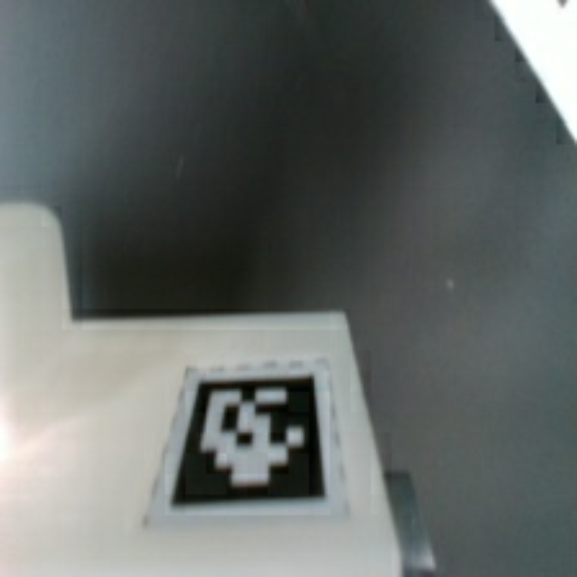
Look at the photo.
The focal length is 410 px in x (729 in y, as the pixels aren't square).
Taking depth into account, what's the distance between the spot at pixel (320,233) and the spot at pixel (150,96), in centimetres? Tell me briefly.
It comes to 5.2 cm.
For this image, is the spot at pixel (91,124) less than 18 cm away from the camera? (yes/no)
Yes
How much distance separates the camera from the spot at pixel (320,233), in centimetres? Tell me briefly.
12.1 cm, roughly.
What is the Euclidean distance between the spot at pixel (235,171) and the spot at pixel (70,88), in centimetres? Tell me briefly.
Best guess: 4.4 cm.
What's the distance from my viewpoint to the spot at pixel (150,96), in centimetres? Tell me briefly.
Its depth is about 11.0 cm.
